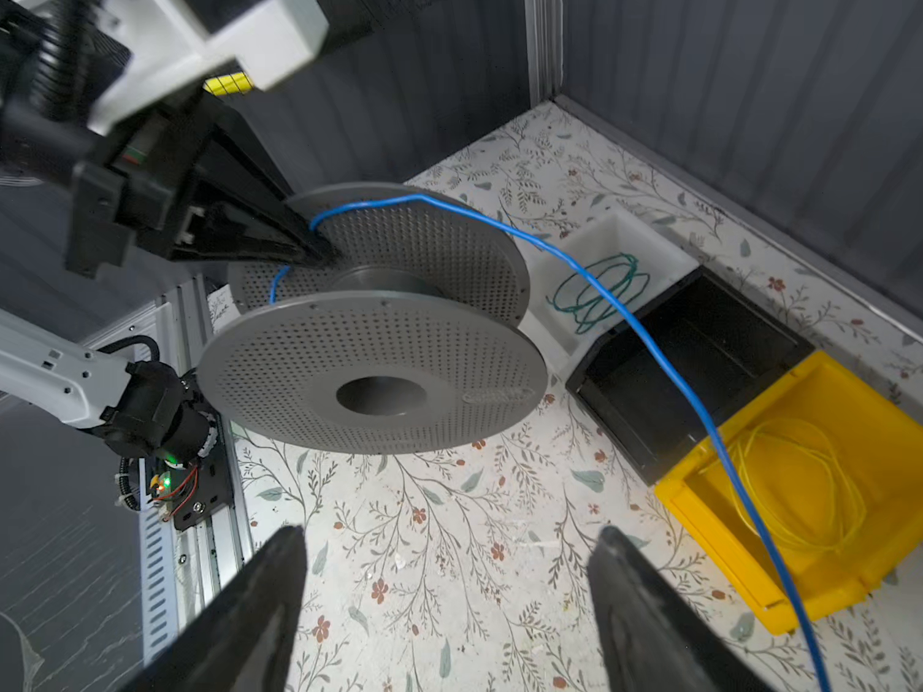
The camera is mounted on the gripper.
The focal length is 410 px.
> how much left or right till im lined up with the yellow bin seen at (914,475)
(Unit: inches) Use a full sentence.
Taken left-right from the claw, the yellow bin seen at (914,475) is located 14.8 inches right.
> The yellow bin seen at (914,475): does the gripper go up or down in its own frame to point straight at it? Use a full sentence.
For pointing at the yellow bin seen at (914,475), the required vertical shift in the gripper's frame is down.
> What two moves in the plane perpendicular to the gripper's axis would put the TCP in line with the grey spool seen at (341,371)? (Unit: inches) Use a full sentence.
To center the grey spool seen at (341,371) on the tool axis, the gripper moves 2.2 inches left and 1.5 inches down.
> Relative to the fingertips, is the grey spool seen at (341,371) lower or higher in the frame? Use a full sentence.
The grey spool seen at (341,371) is higher in the frame.
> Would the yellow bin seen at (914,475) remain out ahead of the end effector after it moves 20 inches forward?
No
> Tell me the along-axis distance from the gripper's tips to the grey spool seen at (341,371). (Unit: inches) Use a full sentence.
The forward offset of the grey spool seen at (341,371) from the gripper's fingertips along the approach axis is 4.9 inches.
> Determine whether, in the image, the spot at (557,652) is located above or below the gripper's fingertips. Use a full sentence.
In the image, the spot at (557,652) is below the gripper's fingertips.
